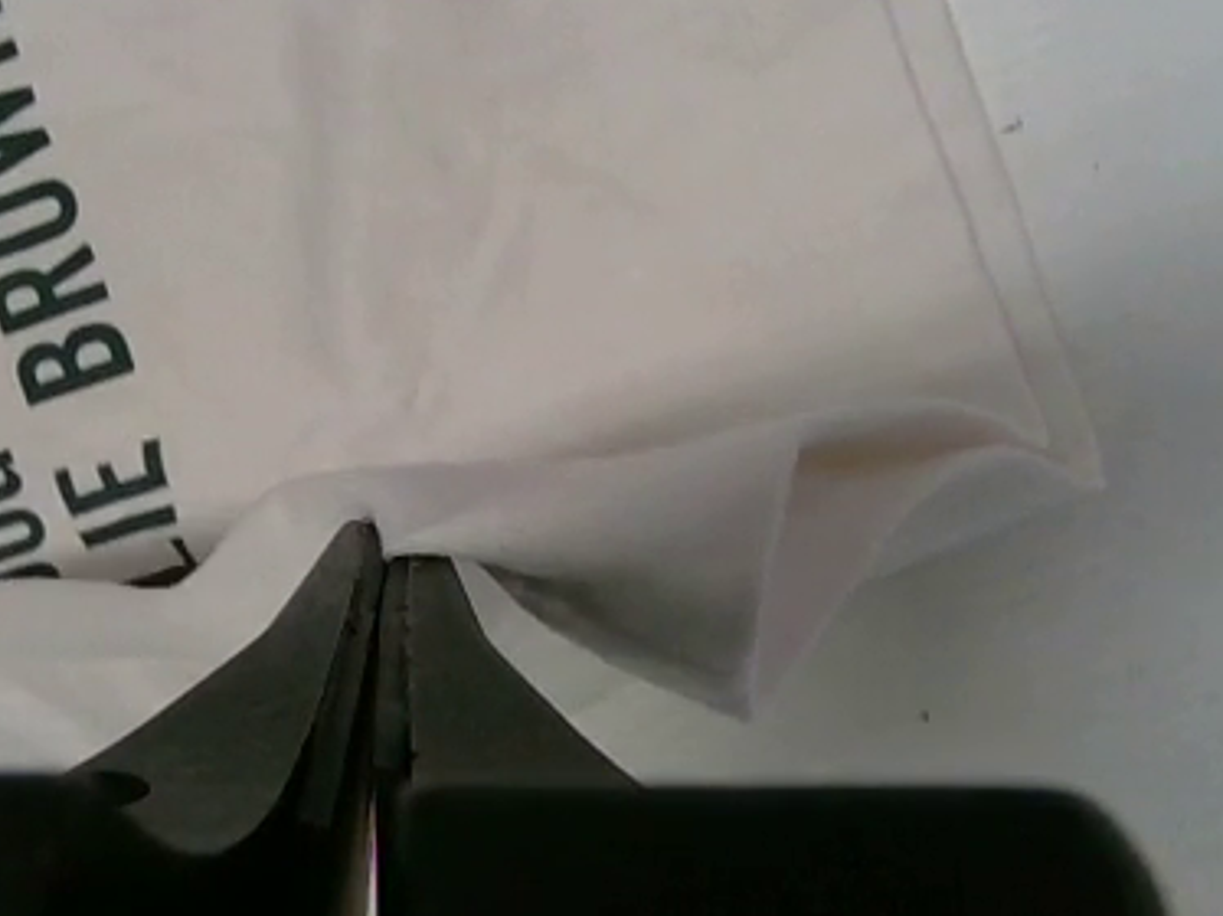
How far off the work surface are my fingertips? The drop is 0.124 m.
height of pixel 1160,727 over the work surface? It's 0.000 m up.
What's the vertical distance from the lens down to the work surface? The camera is at 0.263 m.
